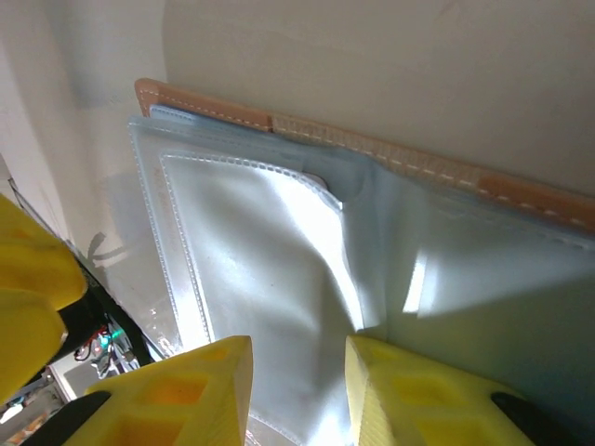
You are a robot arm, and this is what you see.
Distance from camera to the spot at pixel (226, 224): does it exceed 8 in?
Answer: No
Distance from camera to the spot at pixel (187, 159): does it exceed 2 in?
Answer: Yes
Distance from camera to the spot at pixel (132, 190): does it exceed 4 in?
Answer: Yes
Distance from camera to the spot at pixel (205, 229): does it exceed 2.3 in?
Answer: Yes
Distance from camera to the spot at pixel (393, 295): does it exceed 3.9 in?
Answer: No
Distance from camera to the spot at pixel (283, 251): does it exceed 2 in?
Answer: Yes
